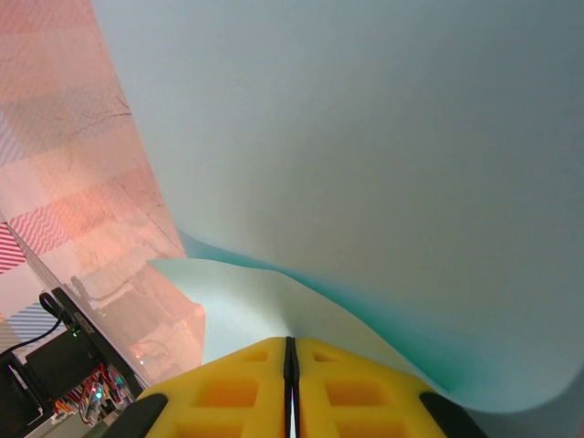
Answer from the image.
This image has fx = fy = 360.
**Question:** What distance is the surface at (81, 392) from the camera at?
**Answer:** 429 millimeters

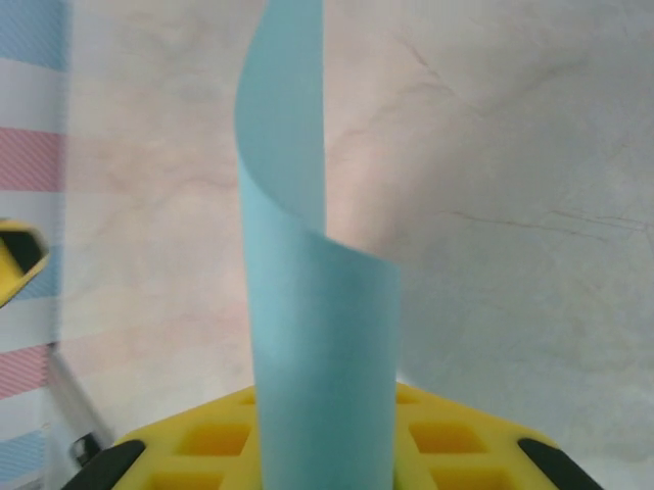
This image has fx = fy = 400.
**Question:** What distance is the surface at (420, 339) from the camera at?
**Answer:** 198 millimeters

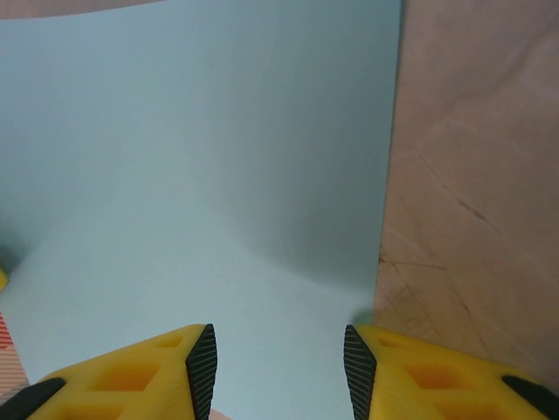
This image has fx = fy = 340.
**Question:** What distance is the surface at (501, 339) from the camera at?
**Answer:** 64 millimeters

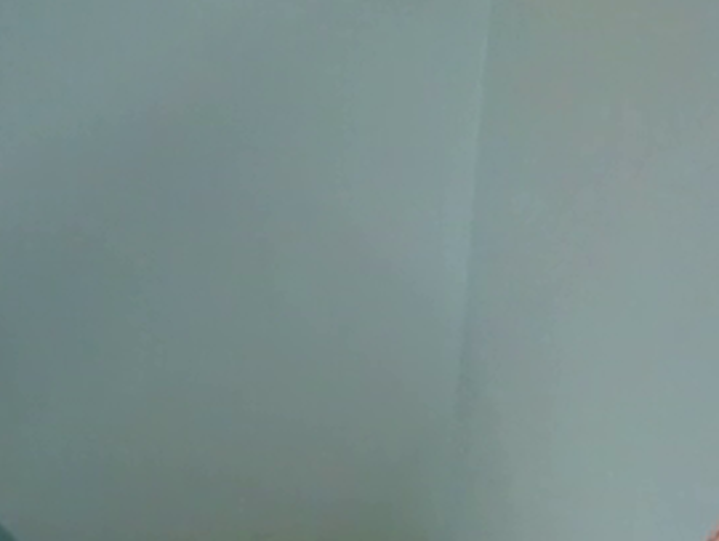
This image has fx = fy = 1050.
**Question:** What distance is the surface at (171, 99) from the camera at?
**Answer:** 84 millimeters

